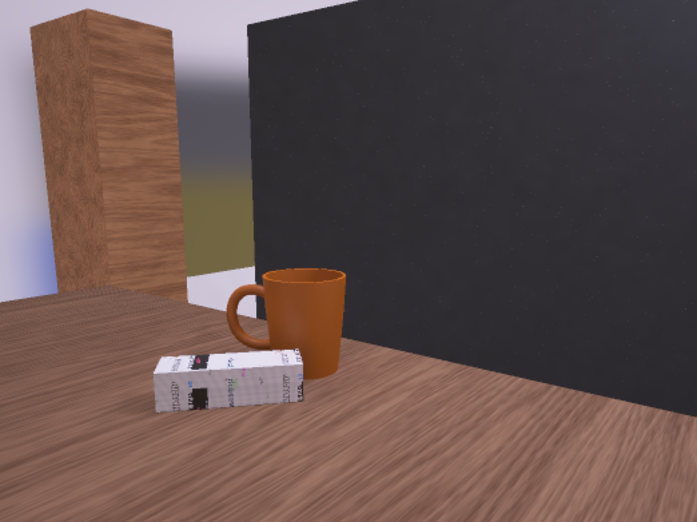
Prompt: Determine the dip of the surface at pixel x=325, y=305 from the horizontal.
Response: 86 degrees.

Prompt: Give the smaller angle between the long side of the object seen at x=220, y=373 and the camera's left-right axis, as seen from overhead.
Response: 10 degrees.

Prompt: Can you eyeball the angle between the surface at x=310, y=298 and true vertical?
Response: 4 degrees.

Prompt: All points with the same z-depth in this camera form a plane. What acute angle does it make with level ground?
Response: 81 degrees.

